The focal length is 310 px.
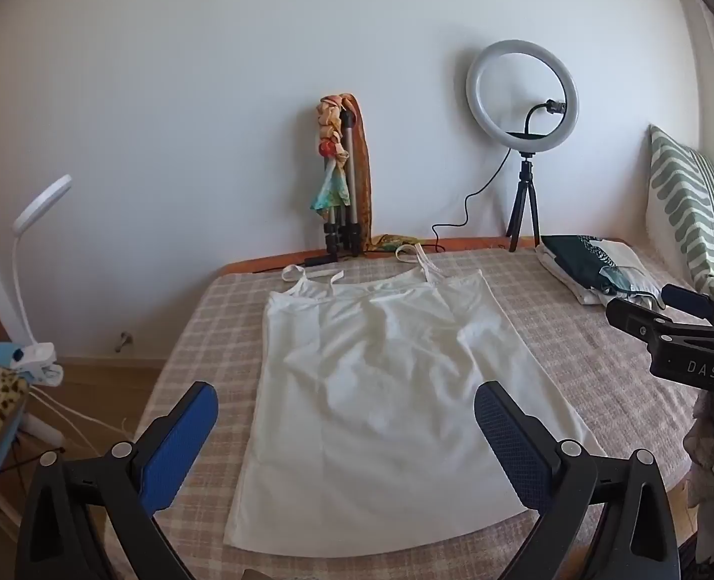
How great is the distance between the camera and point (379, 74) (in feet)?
1.64

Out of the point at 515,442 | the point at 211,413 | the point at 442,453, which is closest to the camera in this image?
the point at 515,442

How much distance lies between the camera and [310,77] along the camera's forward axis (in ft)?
1.62

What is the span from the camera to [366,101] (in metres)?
0.53

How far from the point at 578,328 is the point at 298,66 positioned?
683 mm

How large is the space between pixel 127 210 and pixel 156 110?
263 millimetres

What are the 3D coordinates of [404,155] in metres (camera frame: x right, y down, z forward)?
(0.102, -0.281, 0.593)

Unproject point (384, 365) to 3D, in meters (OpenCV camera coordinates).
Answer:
(0.034, 0.091, 0.363)

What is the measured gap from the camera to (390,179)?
620 mm

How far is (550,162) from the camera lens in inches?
23.72

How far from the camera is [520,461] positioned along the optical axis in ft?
0.23

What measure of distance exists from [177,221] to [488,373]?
2.295ft

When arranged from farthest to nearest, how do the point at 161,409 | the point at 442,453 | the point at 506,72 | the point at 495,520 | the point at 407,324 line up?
the point at 506,72 > the point at 407,324 > the point at 161,409 > the point at 442,453 > the point at 495,520

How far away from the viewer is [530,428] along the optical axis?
2.84 inches

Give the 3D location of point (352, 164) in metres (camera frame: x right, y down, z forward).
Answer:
(-0.008, -0.237, 0.548)

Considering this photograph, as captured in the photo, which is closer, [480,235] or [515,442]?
[515,442]

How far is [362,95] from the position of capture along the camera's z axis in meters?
0.52

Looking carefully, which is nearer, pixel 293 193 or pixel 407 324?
pixel 407 324

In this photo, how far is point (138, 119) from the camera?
19.06 inches

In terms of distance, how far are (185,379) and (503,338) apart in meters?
0.44

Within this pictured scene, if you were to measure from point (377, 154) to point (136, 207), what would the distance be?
23.06 inches

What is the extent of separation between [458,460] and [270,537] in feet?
0.61

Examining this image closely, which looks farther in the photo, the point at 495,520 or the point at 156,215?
the point at 156,215
